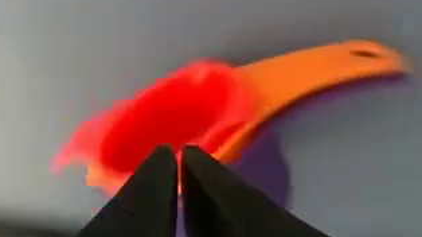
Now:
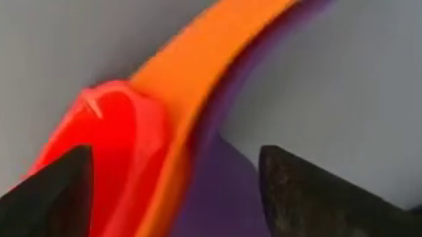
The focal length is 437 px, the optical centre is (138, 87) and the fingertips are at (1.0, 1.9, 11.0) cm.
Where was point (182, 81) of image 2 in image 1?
[272, 87]
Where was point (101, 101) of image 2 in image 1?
[209, 74]
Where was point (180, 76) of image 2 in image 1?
[273, 83]
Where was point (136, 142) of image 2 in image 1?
[224, 111]
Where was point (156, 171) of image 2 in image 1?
[229, 134]
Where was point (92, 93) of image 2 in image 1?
[205, 66]
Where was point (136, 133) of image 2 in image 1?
[225, 106]
